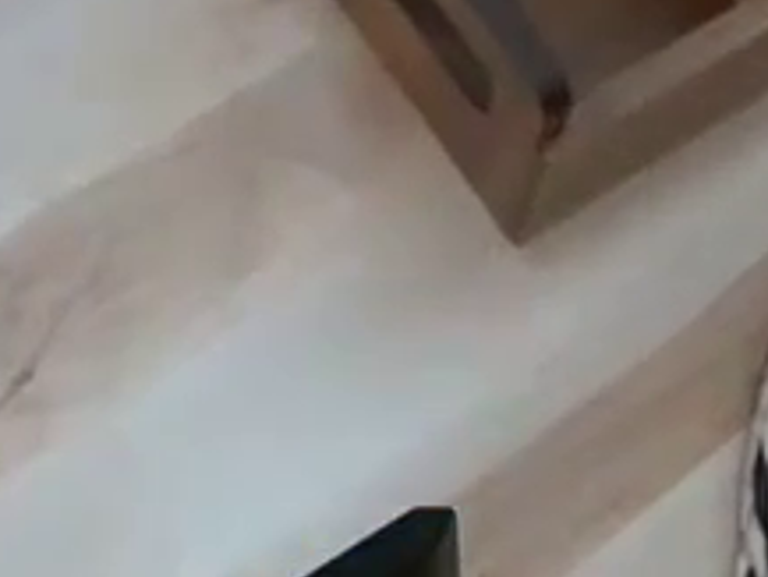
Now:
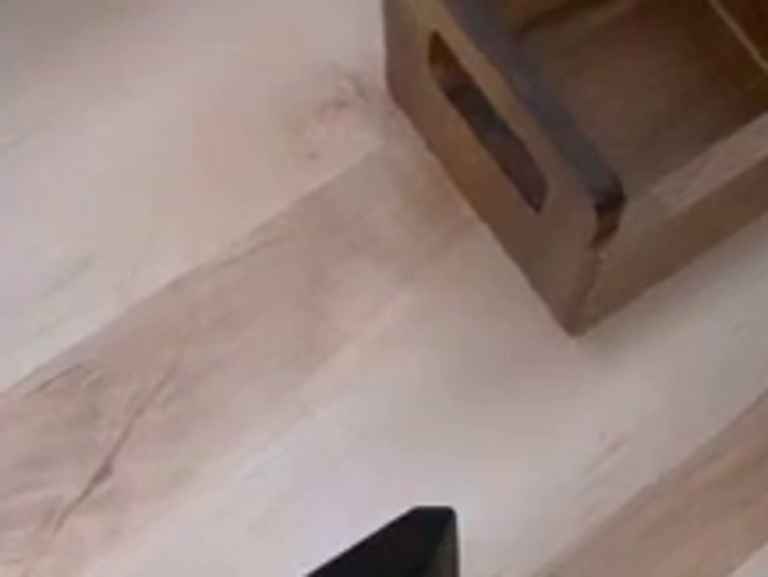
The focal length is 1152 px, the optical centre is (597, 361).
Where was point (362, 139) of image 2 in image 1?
[298, 35]
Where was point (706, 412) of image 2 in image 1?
[649, 328]
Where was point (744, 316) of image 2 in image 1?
[691, 232]
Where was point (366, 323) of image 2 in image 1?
[301, 229]
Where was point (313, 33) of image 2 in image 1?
out of view
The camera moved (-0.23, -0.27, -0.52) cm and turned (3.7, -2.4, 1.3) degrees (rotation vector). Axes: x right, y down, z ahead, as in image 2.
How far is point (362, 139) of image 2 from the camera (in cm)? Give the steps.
Same point in image 1: (298, 35)
Lens distortion: small
Corrected for the turn = (298, 35) rotated by (-3.7, 2.4, -1.3) degrees = (347, 123)
Disparity in y = 123 - 139 = -16 px
Pixels from centre = 123 - 361 = -238 px
Depth = (focal length * move down - pixels from centre * move ahead) / disparity = (1152 * (-0.27) - (-238) * (-0.52)) / (-16) = (-311.04 - 123.76) / (-16) = -434.8 / (-16) = 27.2 cm
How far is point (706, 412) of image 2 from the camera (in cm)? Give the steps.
Same point in image 1: (649, 328)
Lens distortion: small
Corrected for the turn = (649, 328) rotated by (-3.7, 2.4, -1.3) degrees = (698, 401)
Disparity in y = 401 - 412 = -11 px
Pixels from centre = 401 - 361 = 40 px
Depth = (focal length * move down - pixels from centre * move ahead) / disparity = (1152 * (-0.27) - 40 * (-0.52)) / (-11) = (-311.04 - (-20.8)) / (-11) = -290.24 / (-11) = 26.4 cm
